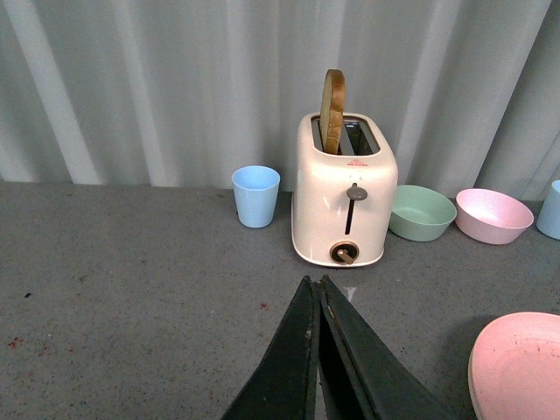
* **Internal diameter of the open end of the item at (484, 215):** 112mm
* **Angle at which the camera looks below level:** 33 degrees
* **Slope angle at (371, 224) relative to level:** 89 degrees
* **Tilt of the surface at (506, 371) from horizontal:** 10 degrees
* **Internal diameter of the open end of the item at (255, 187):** 70mm
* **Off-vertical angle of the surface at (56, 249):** 90 degrees
